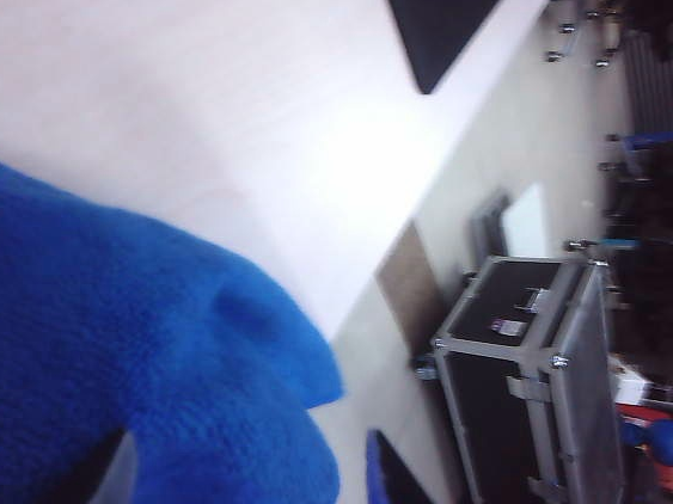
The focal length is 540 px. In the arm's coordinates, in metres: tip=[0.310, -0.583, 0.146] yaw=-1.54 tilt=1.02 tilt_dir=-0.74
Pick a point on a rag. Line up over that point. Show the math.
Rag: pixel (87, 336)
Going straight down, the gripper lands at: (133, 406)
Offset right in the picture ≈ -0.007 m
Offset up in the picture ≈ 0.014 m
Picture right, in the arm's axes = (cos(yaw), sin(yaw)) = (cos(-1.54), sin(-1.54)) = (0.031, -1.000)
Picture up, in the arm's axes = (-sin(yaw), cos(yaw)) = (1.000, 0.031)
Move = offset right × picture right + offset up × picture up = -0.007 × (0.031, -1.000) + 0.014 × (1.000, 0.031) = (0.014, 0.007) m
New position = tip + move = (0.310, -0.583) + (0.014, 0.007) = (0.324, -0.576) m
Length of the move = √(0.014² + 0.007²) = 0.016 m
Lined up before the move (within 0.02 m)? 0.016 < 0.02, so yes
